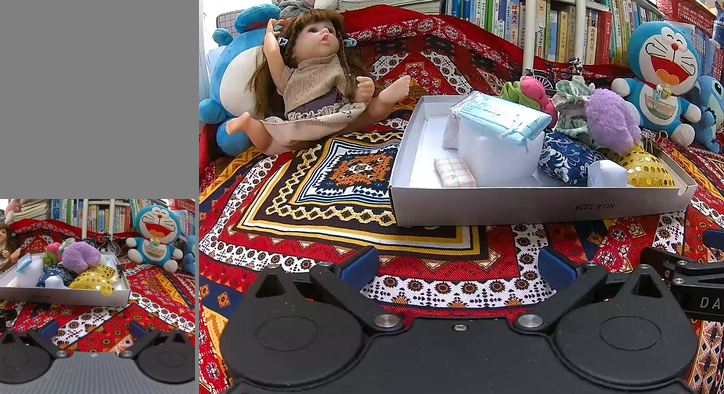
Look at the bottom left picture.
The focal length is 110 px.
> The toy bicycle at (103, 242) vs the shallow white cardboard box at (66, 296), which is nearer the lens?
the shallow white cardboard box
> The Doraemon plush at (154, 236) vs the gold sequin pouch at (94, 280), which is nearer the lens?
the gold sequin pouch
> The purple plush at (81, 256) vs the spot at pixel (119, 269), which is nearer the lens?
the purple plush at (81, 256)
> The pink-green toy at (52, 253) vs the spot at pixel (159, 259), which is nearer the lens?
the pink-green toy at (52, 253)
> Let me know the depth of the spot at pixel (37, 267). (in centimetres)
roughly 21.1 centimetres
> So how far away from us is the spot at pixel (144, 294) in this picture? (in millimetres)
roughly 217 millimetres
